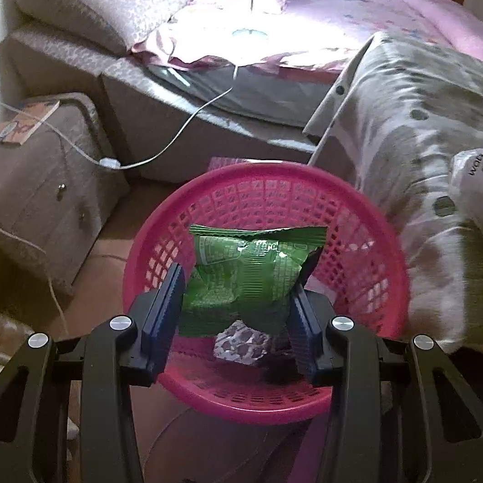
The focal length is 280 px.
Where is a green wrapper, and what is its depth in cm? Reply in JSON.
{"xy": [246, 272], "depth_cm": 10.5}
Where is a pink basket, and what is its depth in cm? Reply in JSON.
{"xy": [362, 260], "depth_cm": 22.3}
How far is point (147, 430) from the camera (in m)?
0.51
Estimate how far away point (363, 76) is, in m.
0.28
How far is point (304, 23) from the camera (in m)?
0.79
